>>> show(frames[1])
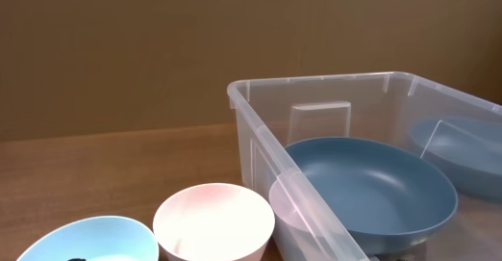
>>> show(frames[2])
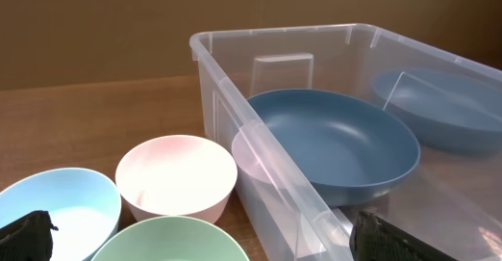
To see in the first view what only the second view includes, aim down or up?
down

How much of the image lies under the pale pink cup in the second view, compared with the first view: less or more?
more

